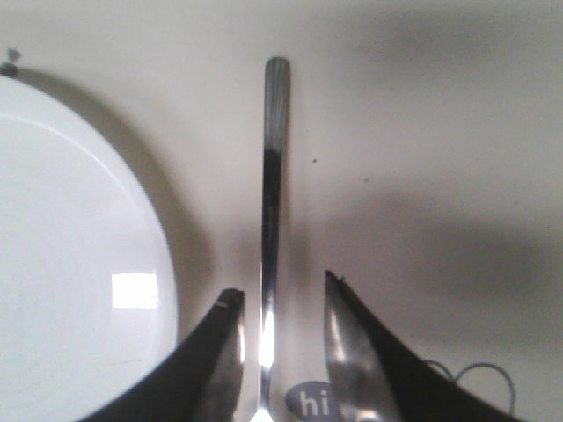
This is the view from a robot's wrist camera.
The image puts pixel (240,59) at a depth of 17 cm.
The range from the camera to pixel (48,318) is 18 cm.
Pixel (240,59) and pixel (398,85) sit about 6 cm from each other.
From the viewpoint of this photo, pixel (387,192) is 17 cm away.
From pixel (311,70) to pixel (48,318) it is 15 cm.
